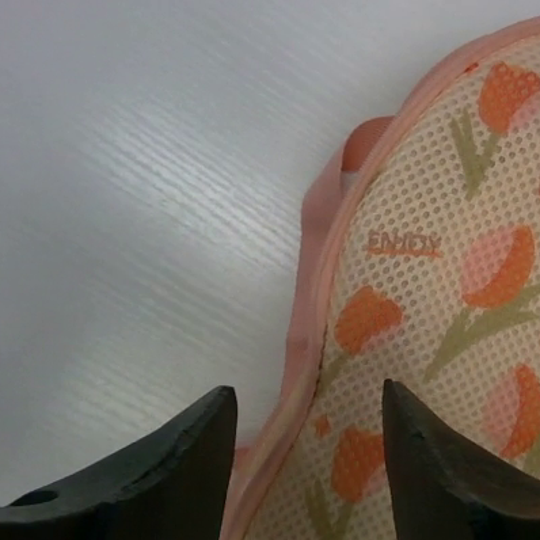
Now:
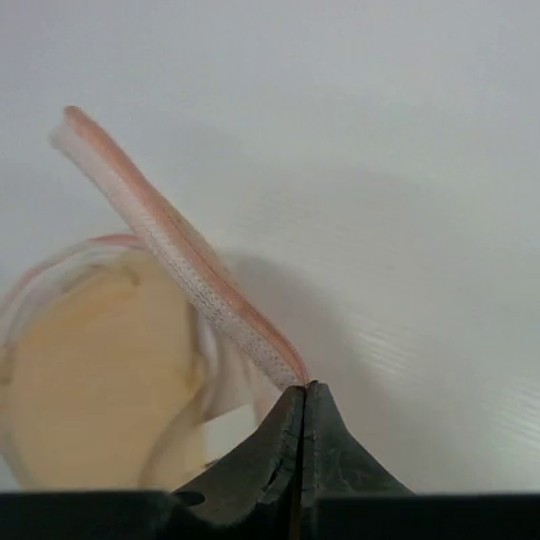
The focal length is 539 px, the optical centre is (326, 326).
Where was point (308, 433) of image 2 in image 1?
on the gripper
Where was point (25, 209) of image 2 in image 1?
out of view
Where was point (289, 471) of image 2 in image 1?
on the gripper
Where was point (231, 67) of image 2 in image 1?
out of view
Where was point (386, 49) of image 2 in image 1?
out of view
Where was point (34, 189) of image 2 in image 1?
out of view
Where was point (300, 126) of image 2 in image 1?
out of view
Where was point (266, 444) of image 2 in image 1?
on the gripper
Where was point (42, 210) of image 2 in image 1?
out of view
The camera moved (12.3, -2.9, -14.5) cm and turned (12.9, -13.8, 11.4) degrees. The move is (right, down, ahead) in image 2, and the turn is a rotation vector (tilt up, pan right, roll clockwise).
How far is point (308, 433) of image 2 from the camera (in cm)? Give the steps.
Same point in image 1: it moves with the camera, so can't triangulate
Depth by eye ≈ 10.5 cm
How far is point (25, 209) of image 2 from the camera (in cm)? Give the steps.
Same point in image 1: out of view, so can't triangulate
Depth by eye ≈ 39.9 cm
